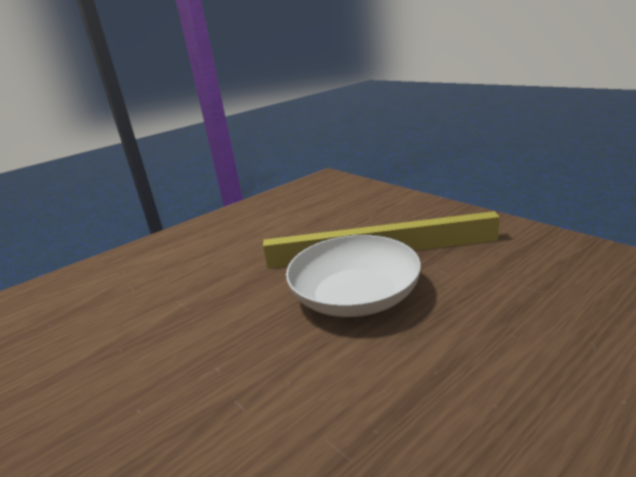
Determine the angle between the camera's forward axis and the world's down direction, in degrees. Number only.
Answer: 63
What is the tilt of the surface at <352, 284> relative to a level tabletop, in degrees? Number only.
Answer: 0
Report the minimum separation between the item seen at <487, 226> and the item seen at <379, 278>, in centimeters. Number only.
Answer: 0.6
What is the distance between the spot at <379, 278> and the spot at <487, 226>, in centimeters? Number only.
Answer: 11.4
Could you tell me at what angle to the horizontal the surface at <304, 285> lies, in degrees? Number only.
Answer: 36
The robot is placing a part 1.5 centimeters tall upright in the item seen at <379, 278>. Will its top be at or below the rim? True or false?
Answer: True
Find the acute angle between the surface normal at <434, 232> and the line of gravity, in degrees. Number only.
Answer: 90
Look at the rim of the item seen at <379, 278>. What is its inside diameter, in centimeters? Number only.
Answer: 10.0
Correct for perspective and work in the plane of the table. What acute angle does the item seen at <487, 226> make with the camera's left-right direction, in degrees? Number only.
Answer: 2
